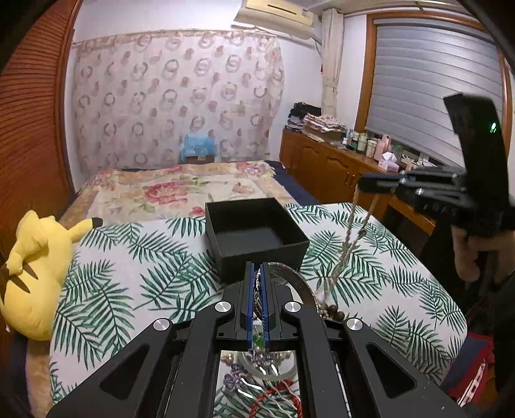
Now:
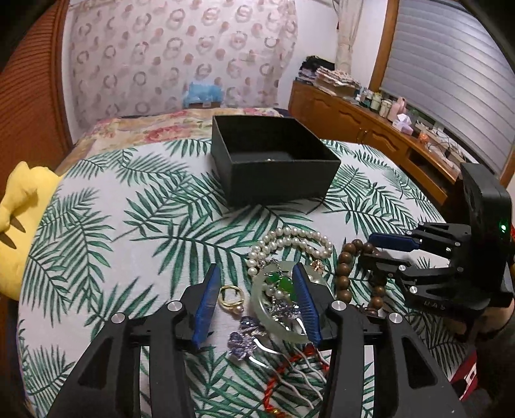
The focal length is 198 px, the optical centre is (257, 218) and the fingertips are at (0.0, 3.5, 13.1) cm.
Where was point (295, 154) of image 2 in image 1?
[277, 230]
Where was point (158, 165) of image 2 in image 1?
[162, 244]
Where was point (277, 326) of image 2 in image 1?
[256, 371]
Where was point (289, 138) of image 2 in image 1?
[271, 213]
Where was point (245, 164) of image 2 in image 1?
[231, 257]
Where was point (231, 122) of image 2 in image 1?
[220, 207]
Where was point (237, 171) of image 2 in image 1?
[226, 261]
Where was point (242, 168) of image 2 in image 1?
[229, 259]
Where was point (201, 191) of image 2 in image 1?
[200, 271]
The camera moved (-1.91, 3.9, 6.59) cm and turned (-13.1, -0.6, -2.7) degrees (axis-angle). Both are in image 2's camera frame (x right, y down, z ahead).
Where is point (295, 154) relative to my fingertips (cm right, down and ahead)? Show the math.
In image 1: (277, 230)
Lens distortion: too large to triangulate
Depth by eye ≈ 29.3 cm
Right of the camera ≈ 6.0 cm
Down from the camera ≈ -9.9 cm
From the fingertips = (right, down, depth) − fingertips = (6.0, -9.9, 29.3) − (0.0, 3.5, 13.1) = (6.0, -13.4, 16.2) cm
Between the fingers? no
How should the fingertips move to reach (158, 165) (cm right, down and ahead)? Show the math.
In image 1: (162, 244)
Lens distortion: too large to triangulate
Depth by eye ≈ 24.4 cm
Right of the camera ≈ -13.8 cm
Down from the camera ≈ -7.5 cm
From the fingertips = (right, down, depth) − fingertips = (-13.8, -7.5, 24.4) − (0.0, 3.5, 13.1) = (-13.8, -11.0, 11.3) cm
Between the fingers? no
